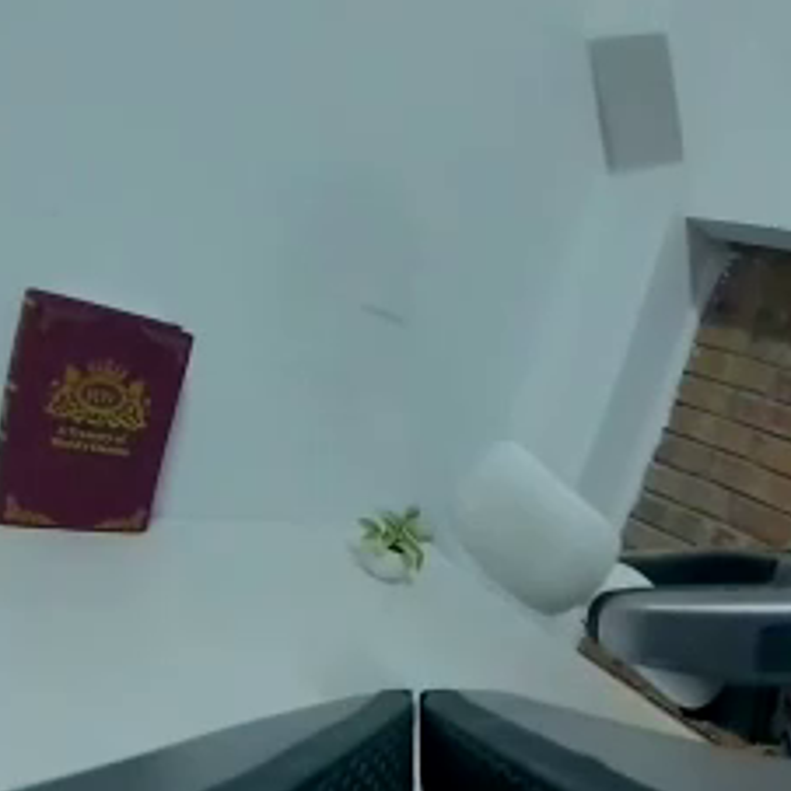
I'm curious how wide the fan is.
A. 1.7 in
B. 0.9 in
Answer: A. 1.7 in
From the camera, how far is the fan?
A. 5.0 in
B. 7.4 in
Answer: B. 7.4 in
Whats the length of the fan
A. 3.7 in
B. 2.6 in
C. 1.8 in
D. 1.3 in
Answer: B. 2.6 in
